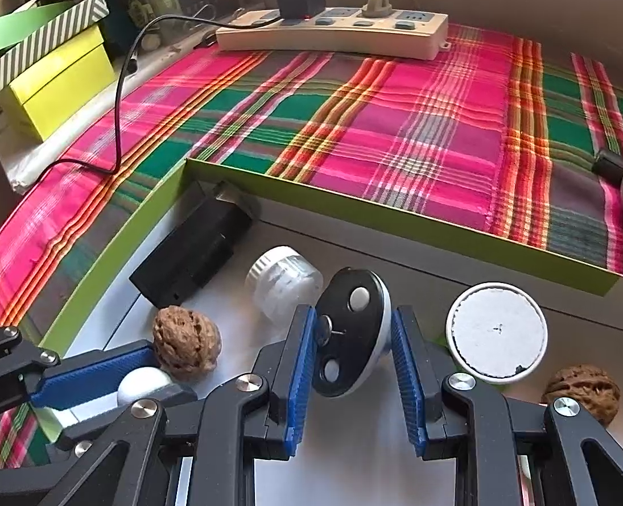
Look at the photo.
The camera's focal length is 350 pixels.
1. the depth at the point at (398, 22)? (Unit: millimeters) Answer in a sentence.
The camera sees the point at (398, 22) at a depth of 255 millimeters.
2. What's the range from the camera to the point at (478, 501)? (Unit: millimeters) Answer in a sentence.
Along the camera's viewing axis, the point at (478, 501) is 43 millimeters out.
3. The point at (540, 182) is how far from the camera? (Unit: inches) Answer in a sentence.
The distance between the lens and the point at (540, 182) is 6.4 inches.
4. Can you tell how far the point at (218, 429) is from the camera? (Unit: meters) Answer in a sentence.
The estimated depth of the point at (218, 429) from the camera is 0.067 meters.
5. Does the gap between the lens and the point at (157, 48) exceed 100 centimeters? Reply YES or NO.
NO.
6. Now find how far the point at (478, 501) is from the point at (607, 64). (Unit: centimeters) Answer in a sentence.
The point at (478, 501) lies at a distance from the point at (607, 64) of about 46.5 centimeters.
